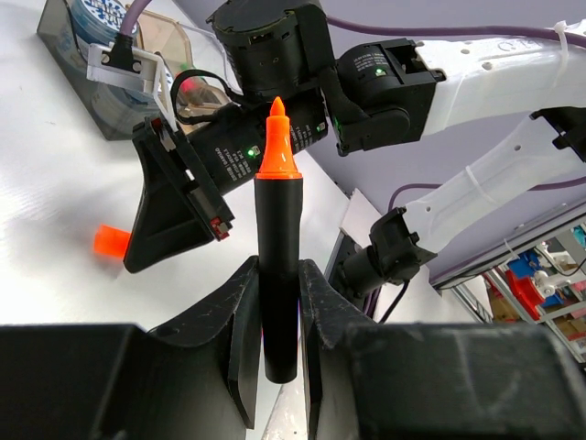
the surface at x=288, y=154 or the surface at x=192, y=153 farther away: the surface at x=192, y=153
the surface at x=405, y=165 range from camera: 76.6 cm
true distance the surface at x=326, y=173 to the surface at x=213, y=204: 57.3 cm
which farther the surface at x=213, y=204 vs the surface at x=422, y=222: the surface at x=422, y=222
